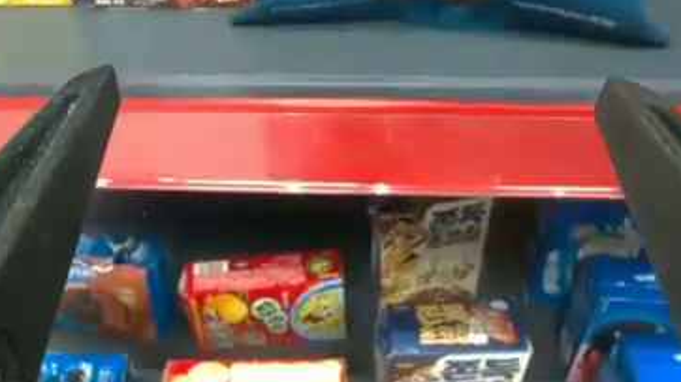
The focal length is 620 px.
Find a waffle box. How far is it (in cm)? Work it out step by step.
Pixel: (452, 347)
Endpoints: (377, 374), (523, 374)
Apparent span = 523 - 377 = 146 px
Actual span ~ 11.3 cm
Distance = focal length * actual span / apparent span = 620 * 11.3 / 146 = 48.0 cm
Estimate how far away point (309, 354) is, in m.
0.63
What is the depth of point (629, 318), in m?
0.53
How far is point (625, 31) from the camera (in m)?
0.29
